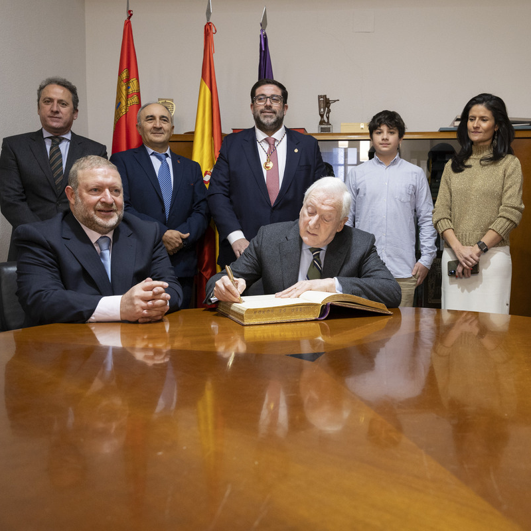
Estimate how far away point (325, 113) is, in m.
4.46
